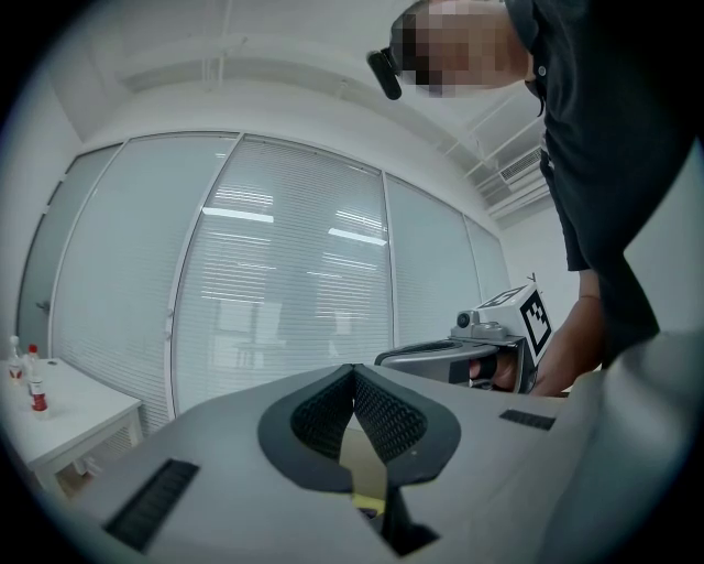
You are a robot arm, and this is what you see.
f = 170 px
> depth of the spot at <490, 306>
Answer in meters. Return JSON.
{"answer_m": 0.155}
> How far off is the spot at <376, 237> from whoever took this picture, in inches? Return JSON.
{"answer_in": 40.5}
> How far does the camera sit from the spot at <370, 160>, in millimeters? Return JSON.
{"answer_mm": 1199}
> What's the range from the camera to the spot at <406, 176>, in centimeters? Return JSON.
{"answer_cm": 134.2}
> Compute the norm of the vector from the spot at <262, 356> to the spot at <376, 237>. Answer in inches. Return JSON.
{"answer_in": 35.8}
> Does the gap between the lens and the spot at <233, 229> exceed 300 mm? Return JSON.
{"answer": true}
